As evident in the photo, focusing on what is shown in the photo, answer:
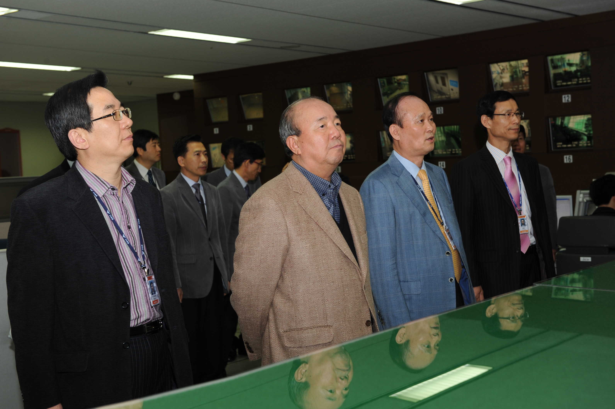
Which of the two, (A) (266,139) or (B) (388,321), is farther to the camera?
(A) (266,139)

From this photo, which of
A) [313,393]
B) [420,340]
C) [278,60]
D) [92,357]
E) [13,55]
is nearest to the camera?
[313,393]

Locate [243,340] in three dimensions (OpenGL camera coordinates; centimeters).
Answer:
(-24, -52, -212)

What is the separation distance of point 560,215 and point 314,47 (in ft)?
12.8

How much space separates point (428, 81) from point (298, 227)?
6.22 metres

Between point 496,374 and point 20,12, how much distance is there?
18.2 ft

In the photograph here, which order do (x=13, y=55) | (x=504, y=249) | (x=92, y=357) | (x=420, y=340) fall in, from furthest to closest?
(x=13, y=55) → (x=504, y=249) → (x=92, y=357) → (x=420, y=340)

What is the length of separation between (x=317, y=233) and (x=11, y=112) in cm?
1346

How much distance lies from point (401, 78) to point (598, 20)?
8.44 feet

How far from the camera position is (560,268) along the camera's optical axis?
4.47 metres

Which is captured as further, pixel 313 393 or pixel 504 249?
pixel 504 249

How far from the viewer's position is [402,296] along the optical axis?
2.42m

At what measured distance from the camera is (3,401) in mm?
2977

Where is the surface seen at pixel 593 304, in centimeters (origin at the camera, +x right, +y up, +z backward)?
(85, -30, -165)

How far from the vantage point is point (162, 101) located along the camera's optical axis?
12.1 meters

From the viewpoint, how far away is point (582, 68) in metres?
6.60

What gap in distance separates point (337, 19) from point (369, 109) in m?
2.36

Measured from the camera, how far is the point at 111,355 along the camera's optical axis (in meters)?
1.73

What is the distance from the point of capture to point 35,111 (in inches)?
539

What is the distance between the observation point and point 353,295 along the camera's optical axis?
6.85 feet

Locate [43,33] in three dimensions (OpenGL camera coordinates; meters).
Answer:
(-2.91, 1.89, -6.16)

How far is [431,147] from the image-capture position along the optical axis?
8.73ft

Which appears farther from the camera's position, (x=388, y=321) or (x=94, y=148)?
(x=388, y=321)
